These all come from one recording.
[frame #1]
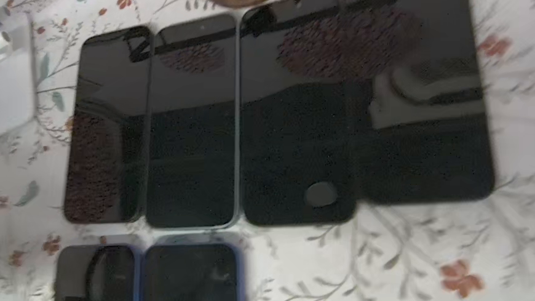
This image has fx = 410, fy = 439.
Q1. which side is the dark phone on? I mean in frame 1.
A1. left

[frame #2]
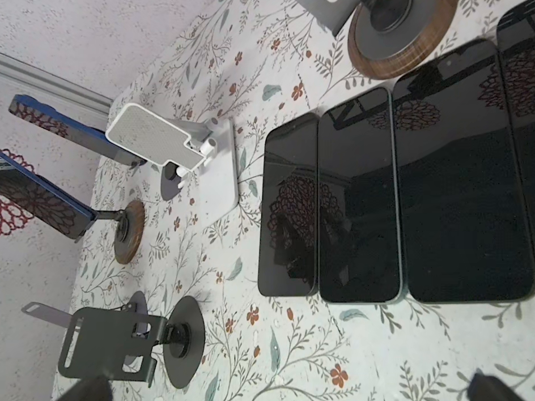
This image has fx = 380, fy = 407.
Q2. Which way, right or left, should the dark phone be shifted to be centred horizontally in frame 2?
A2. left

